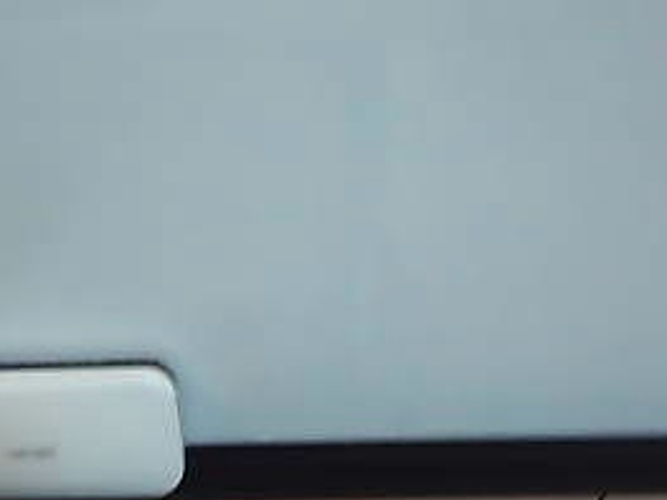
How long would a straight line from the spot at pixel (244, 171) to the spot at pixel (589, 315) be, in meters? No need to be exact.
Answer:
Approximately 0.16 m.
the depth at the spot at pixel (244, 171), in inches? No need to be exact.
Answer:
18 in.
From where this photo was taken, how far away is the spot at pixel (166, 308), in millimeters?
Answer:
I'd estimate 495 mm.
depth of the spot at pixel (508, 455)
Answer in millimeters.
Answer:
The spot at pixel (508, 455) sits about 511 mm away.
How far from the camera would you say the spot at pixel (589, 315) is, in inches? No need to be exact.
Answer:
Roughly 19 in from the viewpoint.
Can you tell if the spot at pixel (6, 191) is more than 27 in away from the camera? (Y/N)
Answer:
N
